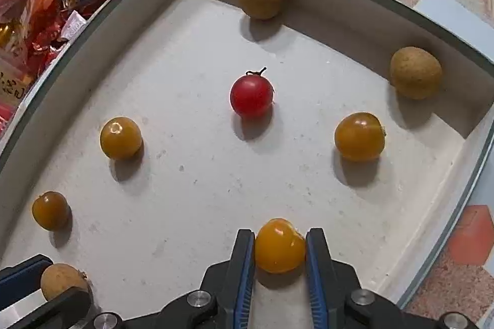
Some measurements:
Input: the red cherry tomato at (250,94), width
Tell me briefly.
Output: Close to 2.0 cm.
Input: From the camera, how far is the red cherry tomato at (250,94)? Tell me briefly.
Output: Depth: 13.5 cm.
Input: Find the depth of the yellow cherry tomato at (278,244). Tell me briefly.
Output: It's 11.4 cm away.
